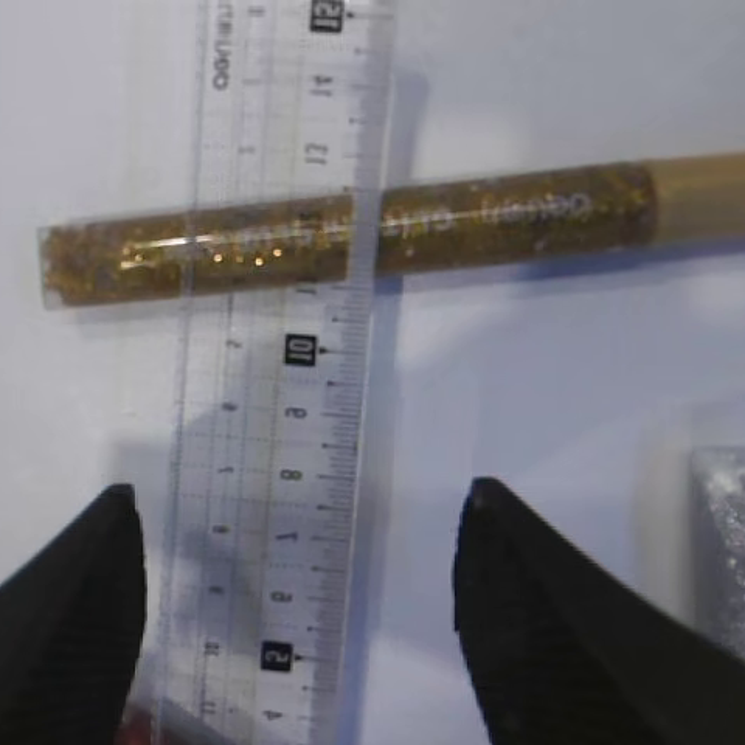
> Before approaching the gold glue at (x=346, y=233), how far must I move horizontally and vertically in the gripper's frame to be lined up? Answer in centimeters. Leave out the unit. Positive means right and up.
(+0.9, +4.0)
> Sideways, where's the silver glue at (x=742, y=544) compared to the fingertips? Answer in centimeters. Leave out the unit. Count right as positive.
+7.2
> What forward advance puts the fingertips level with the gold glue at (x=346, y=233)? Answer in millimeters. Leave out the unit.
16
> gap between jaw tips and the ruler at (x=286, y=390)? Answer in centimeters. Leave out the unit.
1.8
